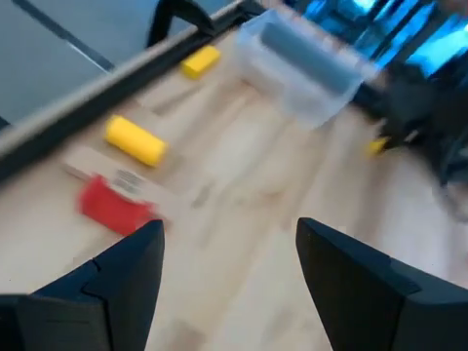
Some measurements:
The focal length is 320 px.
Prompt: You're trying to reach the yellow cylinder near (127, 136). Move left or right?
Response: left

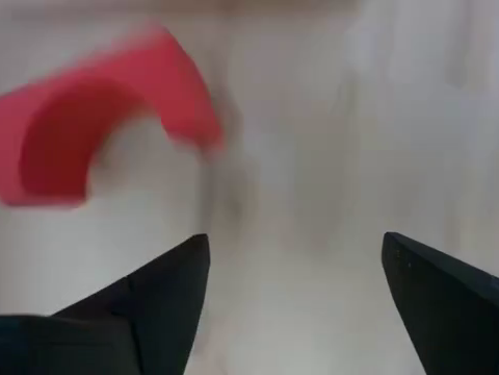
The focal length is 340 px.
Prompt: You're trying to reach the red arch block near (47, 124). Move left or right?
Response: left

